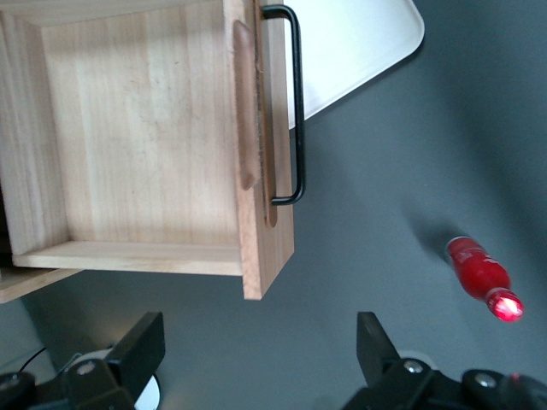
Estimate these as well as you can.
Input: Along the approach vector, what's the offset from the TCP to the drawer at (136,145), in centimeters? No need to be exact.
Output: 25 cm.
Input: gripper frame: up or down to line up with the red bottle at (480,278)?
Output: Down.
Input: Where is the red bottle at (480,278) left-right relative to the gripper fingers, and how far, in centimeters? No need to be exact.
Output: Right by 25 cm.
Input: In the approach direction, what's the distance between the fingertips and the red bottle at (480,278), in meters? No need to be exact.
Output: 0.22 m.
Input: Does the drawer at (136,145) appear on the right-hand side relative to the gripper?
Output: No.
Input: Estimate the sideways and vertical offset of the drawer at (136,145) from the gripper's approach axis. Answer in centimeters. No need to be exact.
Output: Left by 16 cm, up by 9 cm.
